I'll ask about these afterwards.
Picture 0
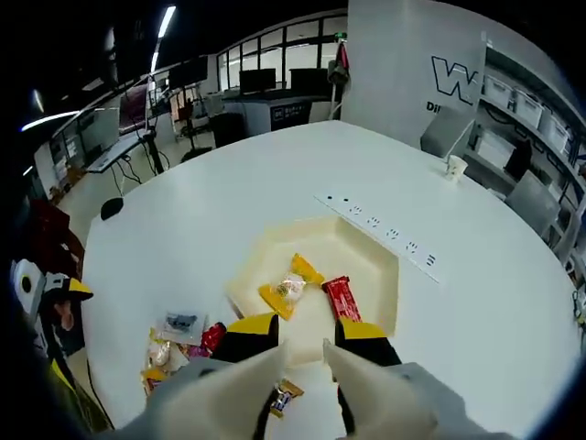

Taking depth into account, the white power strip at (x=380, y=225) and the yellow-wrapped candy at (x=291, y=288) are 8 inches apart.
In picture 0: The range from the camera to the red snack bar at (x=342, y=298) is 8 inches.
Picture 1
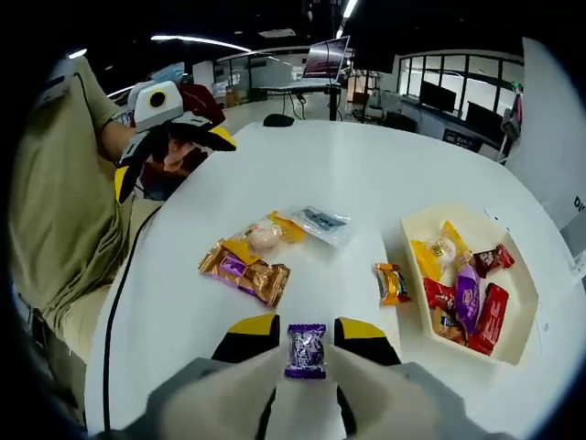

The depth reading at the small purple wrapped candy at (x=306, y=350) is 5 inches.
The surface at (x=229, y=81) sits 157 inches from the camera.
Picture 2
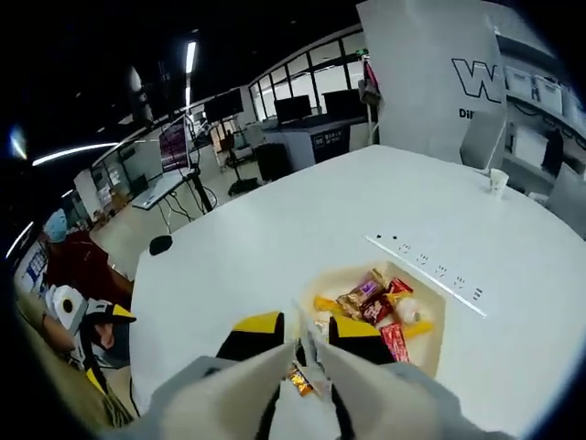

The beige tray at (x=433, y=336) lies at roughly 7 inches from the camera.
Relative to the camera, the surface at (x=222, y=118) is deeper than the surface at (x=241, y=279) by 66 inches.
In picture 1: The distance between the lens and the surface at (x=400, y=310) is 6 inches.
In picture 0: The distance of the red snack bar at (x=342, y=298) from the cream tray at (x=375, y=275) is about 3 inches.
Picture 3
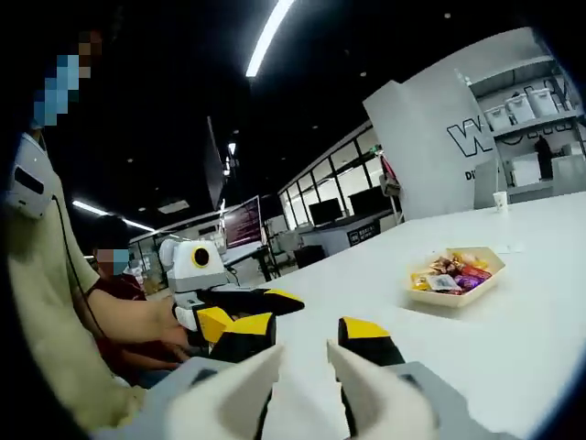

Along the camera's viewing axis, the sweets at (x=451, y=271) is 11 inches out.
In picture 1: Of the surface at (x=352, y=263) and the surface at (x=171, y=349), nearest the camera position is the surface at (x=171, y=349).
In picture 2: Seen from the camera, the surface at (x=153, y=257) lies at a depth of 18 inches.
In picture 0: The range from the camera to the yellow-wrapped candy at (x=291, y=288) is 9 inches.
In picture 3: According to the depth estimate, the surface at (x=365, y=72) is 76 inches from the camera.
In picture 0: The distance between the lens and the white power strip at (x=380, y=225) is 13 inches.
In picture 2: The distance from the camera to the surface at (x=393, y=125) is 80 inches.
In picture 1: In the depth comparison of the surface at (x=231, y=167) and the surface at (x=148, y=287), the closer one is the surface at (x=148, y=287).
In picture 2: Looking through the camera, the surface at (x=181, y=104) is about 156 inches away.
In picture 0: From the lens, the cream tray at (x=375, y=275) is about 10 inches away.
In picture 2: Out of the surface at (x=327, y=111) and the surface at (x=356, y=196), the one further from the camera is the surface at (x=327, y=111).
